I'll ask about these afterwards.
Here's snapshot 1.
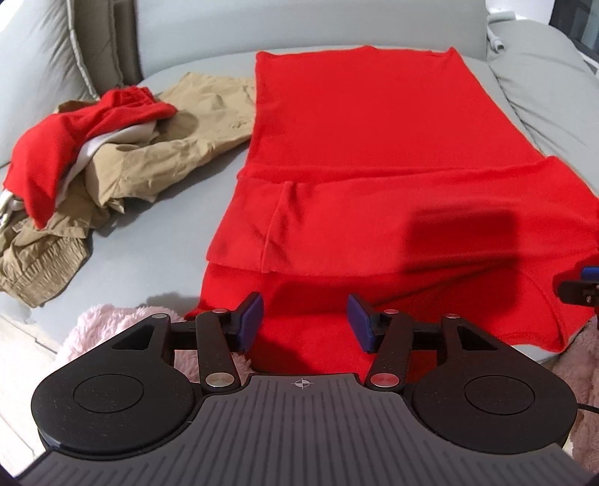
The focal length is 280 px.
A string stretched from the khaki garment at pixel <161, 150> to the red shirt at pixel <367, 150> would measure 21cm.
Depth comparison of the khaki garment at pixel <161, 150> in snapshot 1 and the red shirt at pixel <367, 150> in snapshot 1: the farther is the red shirt.
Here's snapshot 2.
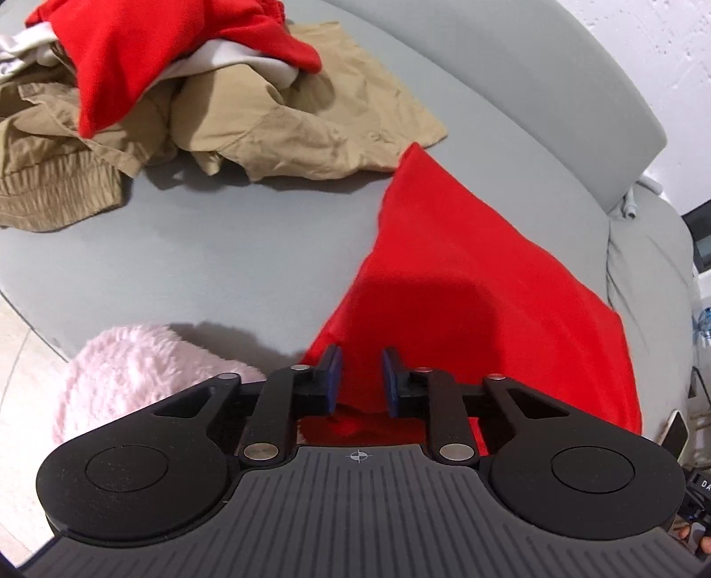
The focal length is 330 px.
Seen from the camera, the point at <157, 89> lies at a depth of 14cm.
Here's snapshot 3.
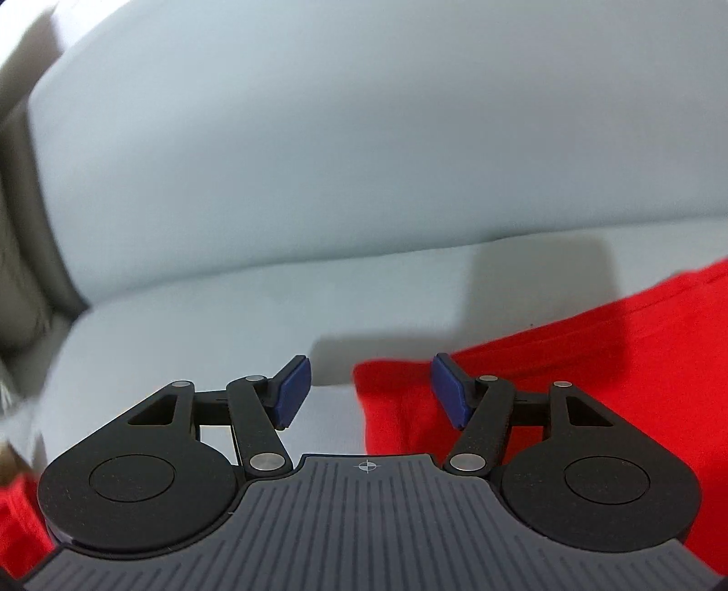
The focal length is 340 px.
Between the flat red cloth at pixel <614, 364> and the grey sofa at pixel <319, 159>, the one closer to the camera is the flat red cloth.
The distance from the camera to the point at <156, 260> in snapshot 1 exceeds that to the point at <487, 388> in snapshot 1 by 17cm.
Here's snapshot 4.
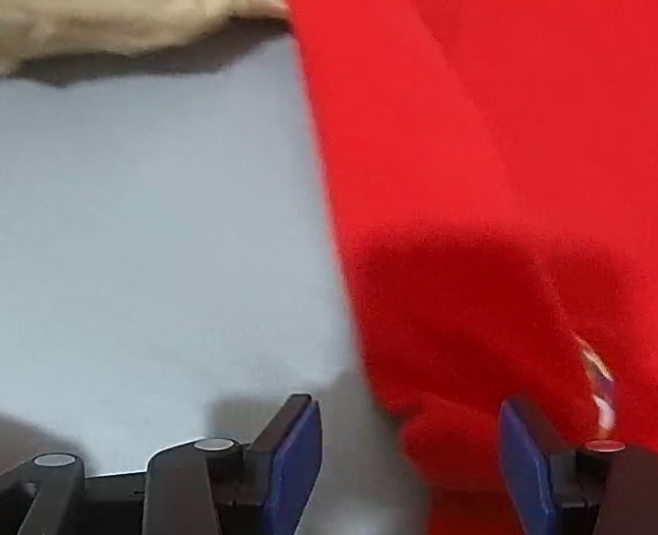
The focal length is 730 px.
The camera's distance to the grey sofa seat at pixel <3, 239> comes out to 20cm.
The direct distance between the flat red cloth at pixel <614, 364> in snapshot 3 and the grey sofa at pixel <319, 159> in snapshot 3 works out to 22cm.
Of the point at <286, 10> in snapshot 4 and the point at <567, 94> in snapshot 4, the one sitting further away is the point at <567, 94> in snapshot 4.
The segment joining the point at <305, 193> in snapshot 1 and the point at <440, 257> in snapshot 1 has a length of 12cm.
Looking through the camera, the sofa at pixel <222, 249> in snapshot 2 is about 19cm away.
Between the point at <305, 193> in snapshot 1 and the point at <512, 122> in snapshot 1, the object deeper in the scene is the point at <512, 122> in snapshot 1.
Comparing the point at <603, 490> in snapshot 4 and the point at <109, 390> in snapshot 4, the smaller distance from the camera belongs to the point at <603, 490> in snapshot 4.
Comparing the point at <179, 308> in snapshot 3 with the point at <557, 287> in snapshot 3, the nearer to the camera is the point at <557, 287> in snapshot 3.
